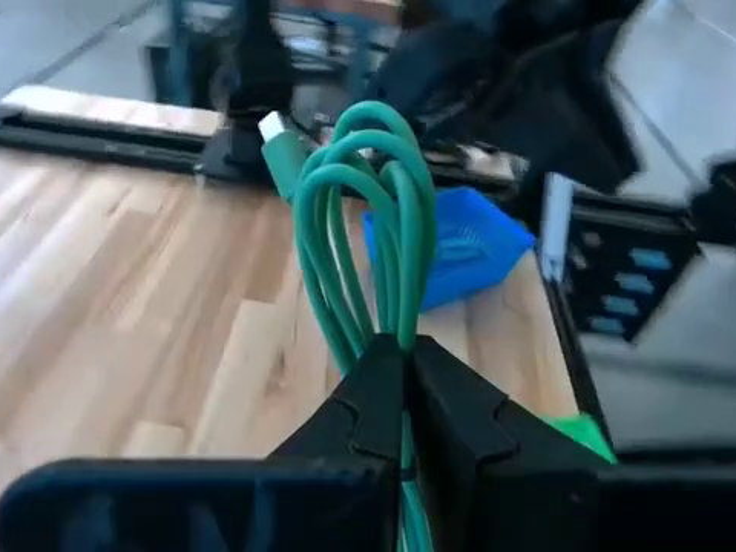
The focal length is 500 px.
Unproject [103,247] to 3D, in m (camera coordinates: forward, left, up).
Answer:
(0.518, 0.281, 0.030)

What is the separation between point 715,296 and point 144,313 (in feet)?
7.296

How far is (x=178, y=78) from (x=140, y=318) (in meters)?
1.440

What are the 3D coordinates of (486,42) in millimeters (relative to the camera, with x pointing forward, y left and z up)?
(211, -50, 99)

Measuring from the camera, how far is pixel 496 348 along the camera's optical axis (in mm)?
484

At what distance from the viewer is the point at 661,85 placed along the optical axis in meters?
3.243

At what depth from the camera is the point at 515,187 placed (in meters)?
0.634

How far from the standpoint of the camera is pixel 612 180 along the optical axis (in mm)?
245

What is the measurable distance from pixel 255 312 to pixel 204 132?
0.356 meters

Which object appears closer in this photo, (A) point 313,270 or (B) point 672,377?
(A) point 313,270

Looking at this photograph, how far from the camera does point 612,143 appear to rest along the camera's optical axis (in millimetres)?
241

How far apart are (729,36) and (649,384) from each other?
3.347m

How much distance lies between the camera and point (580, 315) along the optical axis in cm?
73.8

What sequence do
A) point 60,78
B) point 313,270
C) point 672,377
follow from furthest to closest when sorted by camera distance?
point 60,78, point 672,377, point 313,270

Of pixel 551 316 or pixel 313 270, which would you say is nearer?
pixel 313 270

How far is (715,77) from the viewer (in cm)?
330.6

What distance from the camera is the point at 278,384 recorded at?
42.0 centimetres

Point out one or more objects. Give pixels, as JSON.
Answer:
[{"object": "coiled green USB cable", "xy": [390, 261]}]
